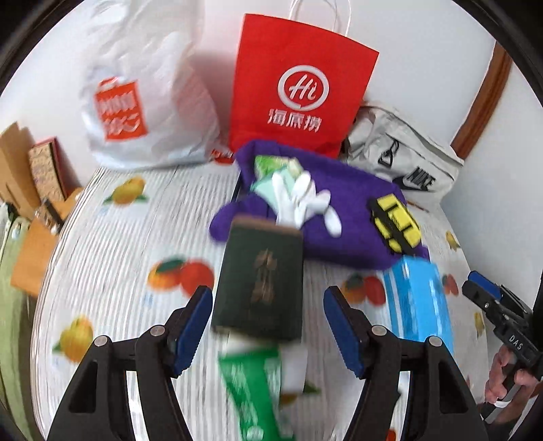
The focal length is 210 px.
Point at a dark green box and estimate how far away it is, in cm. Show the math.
Pixel: (261, 282)
Edges: (220, 272), (302, 285)
Span in pixels = √((302 − 220)² + (285 − 272)²) = 83 px
Real span ≈ 7.7 cm
Depth = focal length × real span ÷ span in pixels = 210 × 7.7 ÷ 83 = 19.5 cm
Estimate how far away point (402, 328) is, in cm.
21.9
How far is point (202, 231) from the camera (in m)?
0.27
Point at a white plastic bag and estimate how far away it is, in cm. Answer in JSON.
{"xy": [143, 102], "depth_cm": 19.1}
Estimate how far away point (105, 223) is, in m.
0.24
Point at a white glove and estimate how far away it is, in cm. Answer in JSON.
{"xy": [302, 204], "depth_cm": 28.7}
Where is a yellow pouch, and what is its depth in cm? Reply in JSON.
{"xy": [395, 221], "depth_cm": 32.7}
